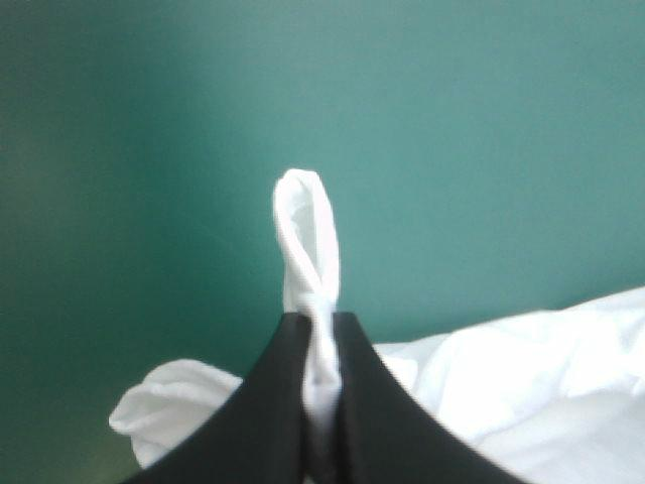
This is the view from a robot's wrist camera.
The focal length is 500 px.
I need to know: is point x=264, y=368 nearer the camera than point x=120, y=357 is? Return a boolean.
true
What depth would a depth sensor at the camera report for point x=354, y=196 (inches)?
12.3
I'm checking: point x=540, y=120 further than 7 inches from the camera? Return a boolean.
true
